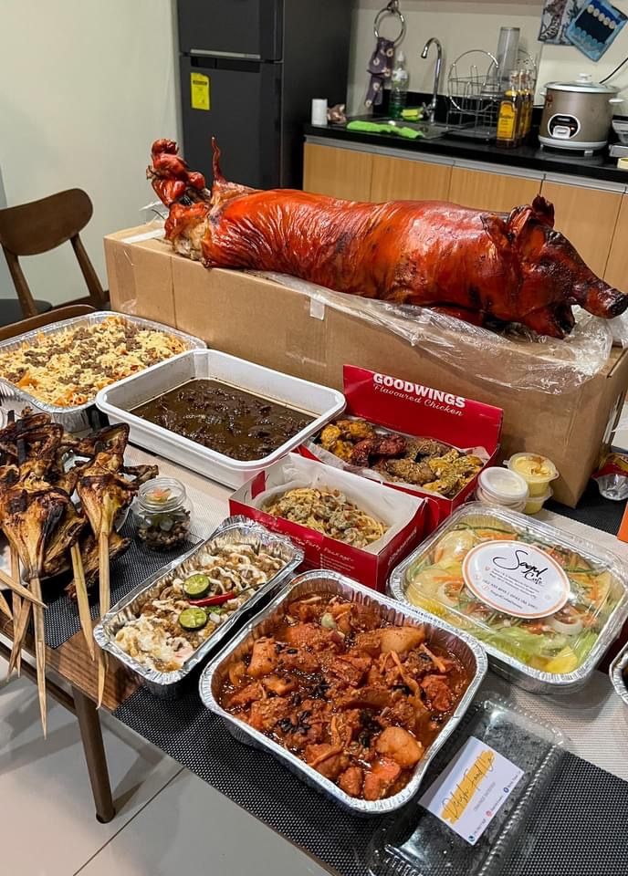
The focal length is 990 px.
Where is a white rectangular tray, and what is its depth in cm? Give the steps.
Pixel: (231, 377)
Opposite edges: (98, 406), (342, 410)
Apparent span = √((342 − 98)² + (410 − 406)²) = 244 px
Real span ≈ 37.6 cm
Distance from the camera = focal length × real span / apparent span = 990 × 37.6 / 244 = 152.6 cm
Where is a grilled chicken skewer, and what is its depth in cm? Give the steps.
Pixel: (104, 514)
Opposite edges: (99, 705), (118, 429)
Apparent span = √((118 − 99)² + (705 − 429)²) = 277 px
Real span ≈ 35.1 cm
Distance from the camera = focal length × real span / apparent span = 990 × 35.1 / 277 = 125.4 cm
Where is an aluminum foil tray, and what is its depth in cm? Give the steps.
Pixel: (393, 616)
Opposite edges: (204, 671), (478, 684)
Apparent span = √((478 − 204)² + (684 − 671)²) = 274 px
Real span ≈ 30.6 cm
Distance from the camera = focal length × real span / apparent span = 990 × 30.6 / 274 = 110.6 cm
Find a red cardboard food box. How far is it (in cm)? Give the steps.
Pixel: (418, 423)
Opposite edges: (347, 403), (497, 454)
Apparent span = √((497 − 347)² + (454 − 403)²) = 158 px
Real span ≈ 22.6 cm
Distance from the camera = focal length × real span / apparent span = 990 × 22.6 / 158 = 141.6 cm
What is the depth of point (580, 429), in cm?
134.3
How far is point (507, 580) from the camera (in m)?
1.171
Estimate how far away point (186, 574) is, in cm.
119.1
